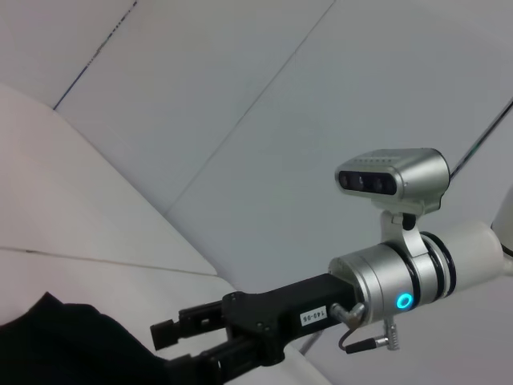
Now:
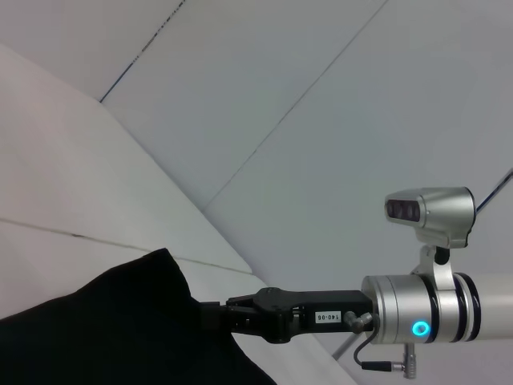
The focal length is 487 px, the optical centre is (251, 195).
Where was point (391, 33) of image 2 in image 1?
[342, 31]
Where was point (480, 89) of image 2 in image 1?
[429, 84]
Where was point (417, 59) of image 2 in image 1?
[368, 56]
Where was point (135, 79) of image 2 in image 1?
[89, 83]
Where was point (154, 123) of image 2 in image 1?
[111, 127]
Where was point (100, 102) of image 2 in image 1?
[54, 109]
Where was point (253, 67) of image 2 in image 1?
[209, 68]
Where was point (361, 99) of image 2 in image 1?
[316, 97]
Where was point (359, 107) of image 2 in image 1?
[315, 105]
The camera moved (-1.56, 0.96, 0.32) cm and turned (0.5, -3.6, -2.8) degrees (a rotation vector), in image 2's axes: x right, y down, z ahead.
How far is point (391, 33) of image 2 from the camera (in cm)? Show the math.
Same point in image 1: (342, 31)
Lens distortion: small
With the camera's turn undone = (342, 31) rotated by (-0.5, 3.6, 2.8) degrees = (382, 39)
Parallax in x = 382 - 391 = -9 px, too small to triangulate
Depth: about 93.6 cm
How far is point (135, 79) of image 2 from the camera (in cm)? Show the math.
Same point in image 1: (89, 83)
Lens distortion: small
With the camera's turn undone = (89, 83) rotated by (-0.5, 3.6, 2.8) degrees = (128, 83)
Parallax in x = 128 - 135 = -7 px, too small to triangulate
Depth: about 113.0 cm
